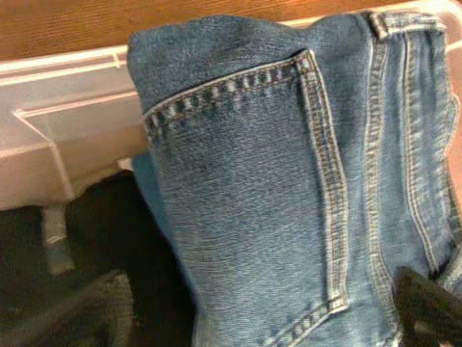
> Left or right: where is the container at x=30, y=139 relative to the jaws?
left
> How far does the arm still need to advance before the fingertips are even with the container?
15.1 cm ahead.
